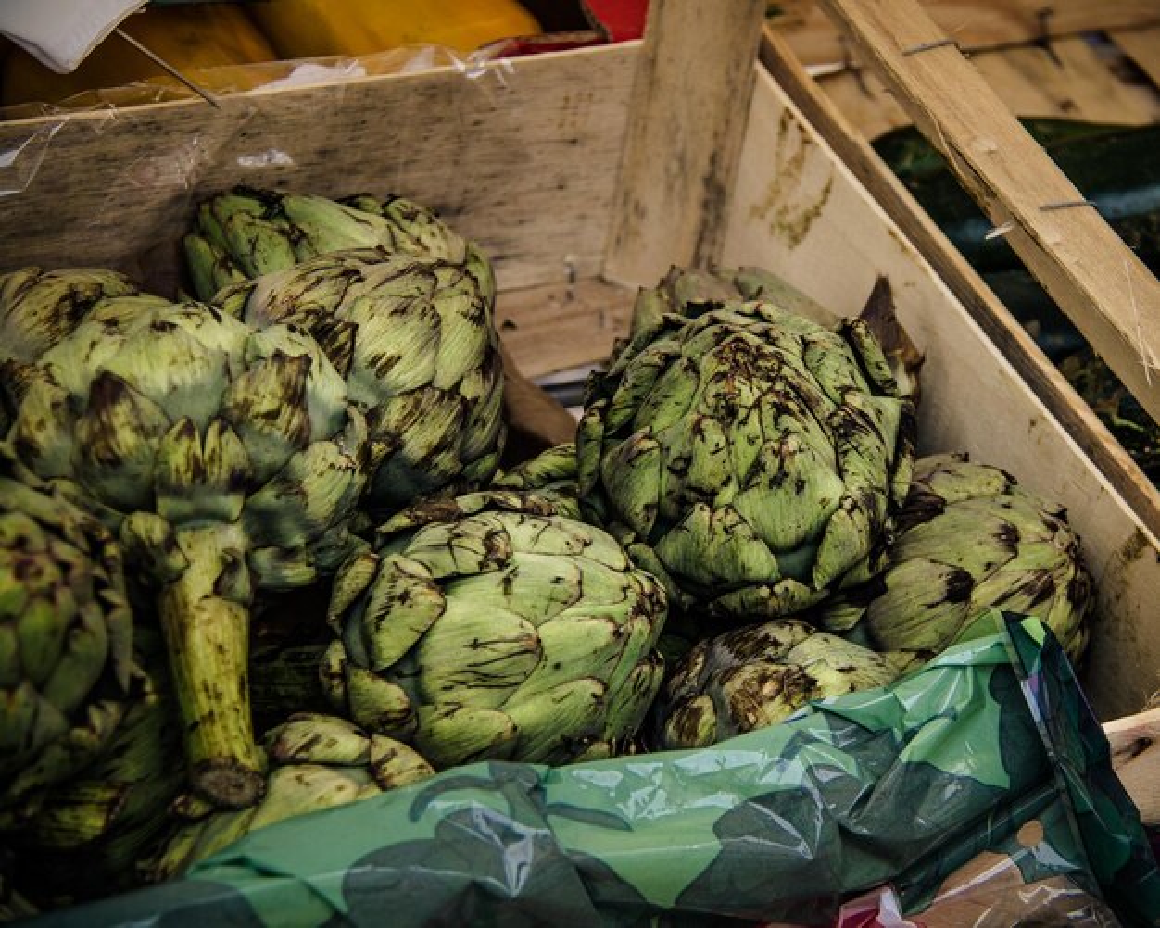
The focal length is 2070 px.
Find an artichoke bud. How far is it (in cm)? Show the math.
Position in the image: (970, 564)
Edge pixels: (819, 608), (1077, 539)
Apparent size = sqrt((1077 - 819)**2 + (608 - 539)**2) = 267 px
Physical size ~ 9.0 cm
Distance = focal length * physical size / apparent size = 2070 * 9.0 / 267 = 69.8 cm
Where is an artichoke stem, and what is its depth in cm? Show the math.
Position in the image: (214, 667)
Edge pixels: (199, 530), (232, 808)
Apparent size = sqrt((232 - 199)**2 + (808 - 530)**2) = 280 px
Physical size ~ 7.8 cm
Distance = focal length * physical size / apparent size = 2070 * 7.8 / 280 = 57.7 cm
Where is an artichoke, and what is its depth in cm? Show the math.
Position in the image: (497, 636)
Edge pixels: (334, 621), (656, 654)
Apparent size = sqrt((656 - 334)**2 + (654 - 621)**2) = 324 px
Physical size ~ 9.8 cm
Distance = focal length * physical size / apparent size = 2070 * 9.8 / 324 = 62.6 cm
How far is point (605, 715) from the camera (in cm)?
64.1
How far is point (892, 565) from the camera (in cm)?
70.3
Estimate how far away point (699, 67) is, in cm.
87.1
